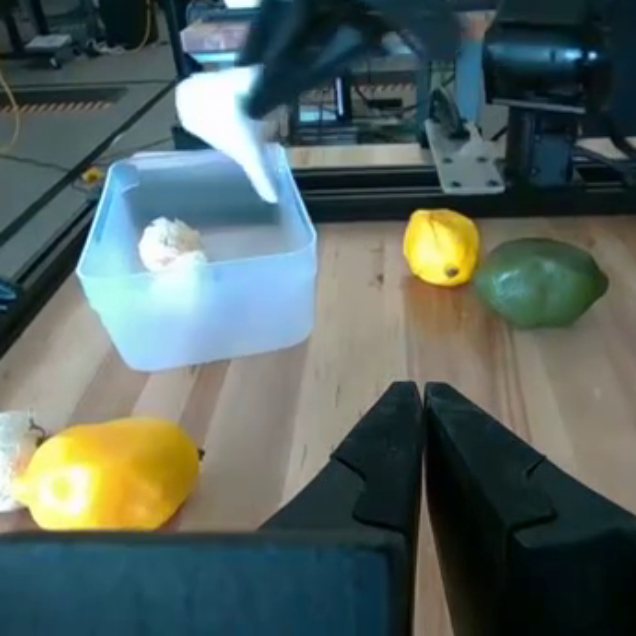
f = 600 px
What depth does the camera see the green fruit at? 34 centimeters
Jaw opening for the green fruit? 6 centimeters
